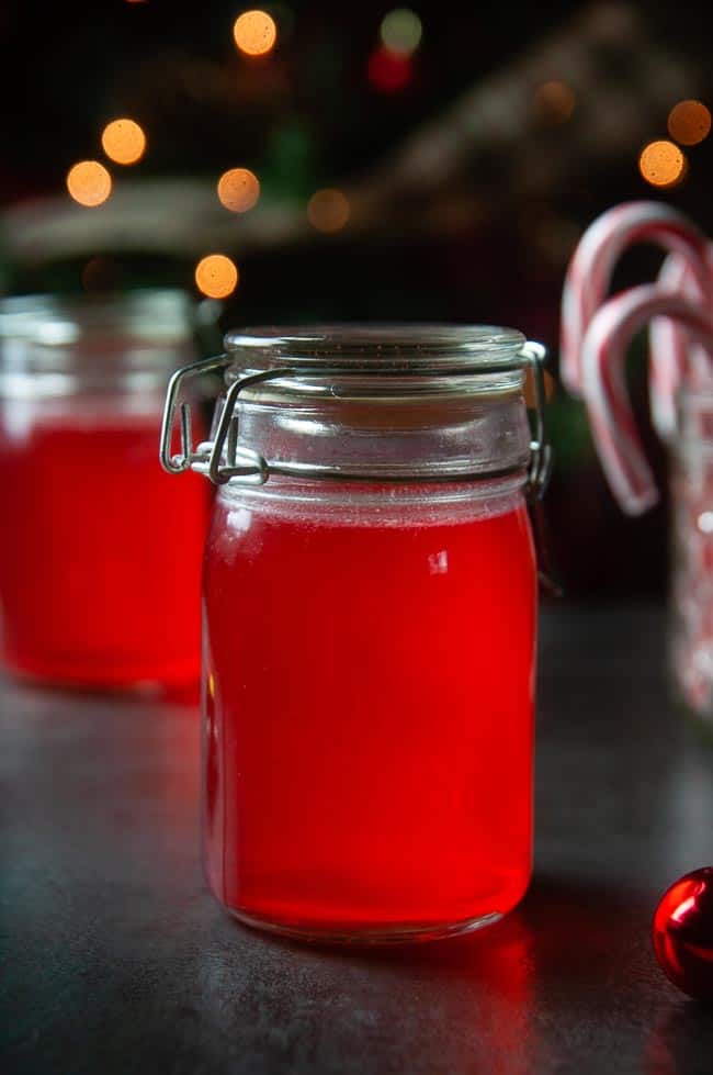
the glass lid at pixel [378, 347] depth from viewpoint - 51 cm
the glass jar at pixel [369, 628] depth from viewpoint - 51 cm
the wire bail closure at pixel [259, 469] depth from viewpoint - 52 cm
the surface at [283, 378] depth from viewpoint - 51 cm
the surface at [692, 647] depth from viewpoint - 66 cm
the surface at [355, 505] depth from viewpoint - 51 cm
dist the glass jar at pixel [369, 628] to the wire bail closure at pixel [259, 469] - 4 cm
